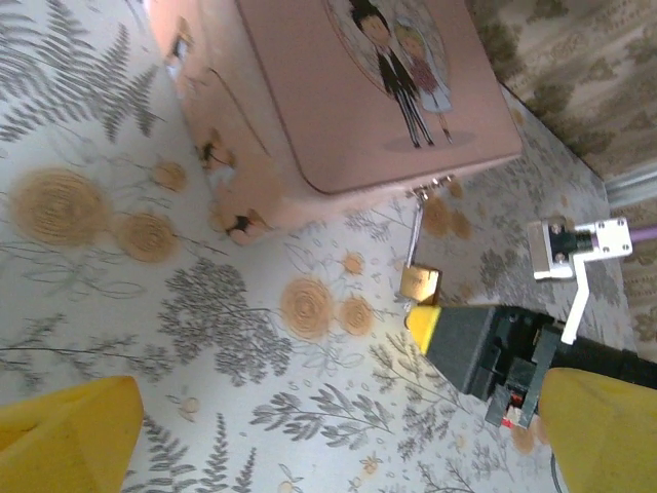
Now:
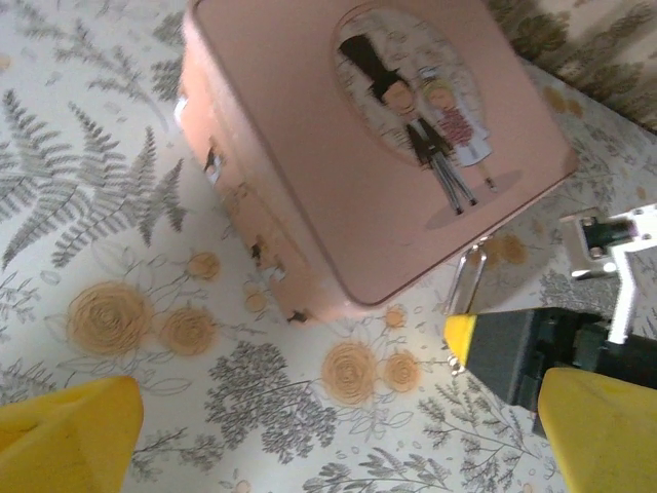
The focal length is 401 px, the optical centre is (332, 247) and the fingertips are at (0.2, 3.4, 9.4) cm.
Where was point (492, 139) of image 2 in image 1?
[453, 98]
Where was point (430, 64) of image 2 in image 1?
[407, 15]
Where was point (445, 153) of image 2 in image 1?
[410, 92]
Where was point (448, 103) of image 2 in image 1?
[418, 53]
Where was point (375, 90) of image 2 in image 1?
[354, 14]
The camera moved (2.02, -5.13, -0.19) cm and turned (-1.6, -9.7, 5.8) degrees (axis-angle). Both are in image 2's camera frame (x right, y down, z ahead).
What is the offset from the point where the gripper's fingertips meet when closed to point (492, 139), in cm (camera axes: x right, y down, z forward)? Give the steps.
In image 1: (453, 98)
Lens distortion: small
With the camera's turn undone = (453, 98) rotated by (1.6, 9.7, -5.8) degrees = (516, 59)
Shift in y = 59 - 139 = -80 px
Pixels from centre = 59 - 247 = -188 px
Depth = (focal length · move down - pixels from centre · move ahead) / shift = (401 · (-5.13) - (-188) · (-0.19)) / (-80) = (-2057.13 - 35.72) / (-80) = -2092.85 / (-80) = 26.2 cm
Right of the camera = (x - centre x) · depth / focal length = (492 - 332) · 26.2 / 401 = 10.5 cm
Down from the camera = (y - centre y) · depth / focal length = (139 - 247) · 26.2 / 401 = -7.1 cm
From the fingertips = (right, down, depth) - fingertips = (10.5, -7.1, 26.2) - (0.2, 3.4, 9.4) = (10.3, -10.5, 16.8) cm
Is that point where the fingertips would close? no
